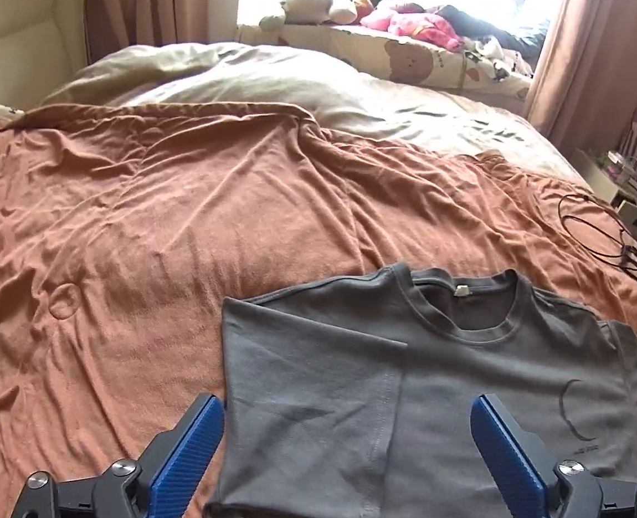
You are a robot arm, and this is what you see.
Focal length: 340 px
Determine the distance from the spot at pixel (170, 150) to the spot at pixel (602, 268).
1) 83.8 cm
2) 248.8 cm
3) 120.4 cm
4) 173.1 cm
1
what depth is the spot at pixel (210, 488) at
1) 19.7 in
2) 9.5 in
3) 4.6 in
2
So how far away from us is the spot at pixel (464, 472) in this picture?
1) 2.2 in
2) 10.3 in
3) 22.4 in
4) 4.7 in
2
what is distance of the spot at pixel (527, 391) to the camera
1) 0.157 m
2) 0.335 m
2
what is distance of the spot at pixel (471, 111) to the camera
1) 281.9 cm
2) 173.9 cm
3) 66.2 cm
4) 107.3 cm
4
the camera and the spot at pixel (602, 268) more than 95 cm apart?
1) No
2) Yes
1
